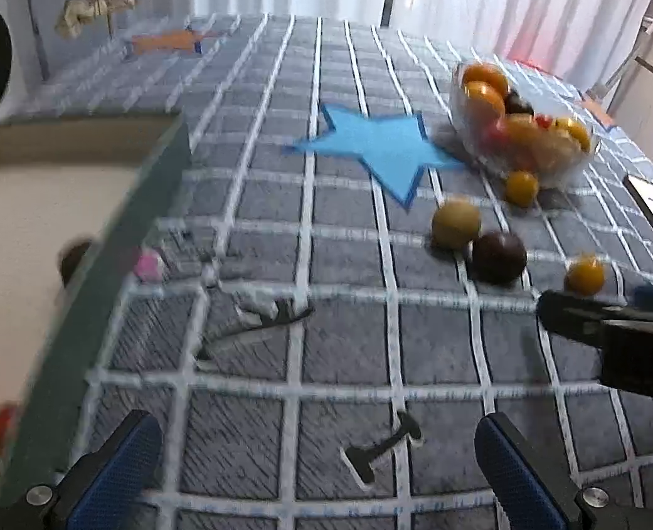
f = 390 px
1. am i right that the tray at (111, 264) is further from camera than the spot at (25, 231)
No.
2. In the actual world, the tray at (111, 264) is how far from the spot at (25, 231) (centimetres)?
9
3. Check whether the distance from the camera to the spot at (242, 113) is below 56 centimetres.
Yes.
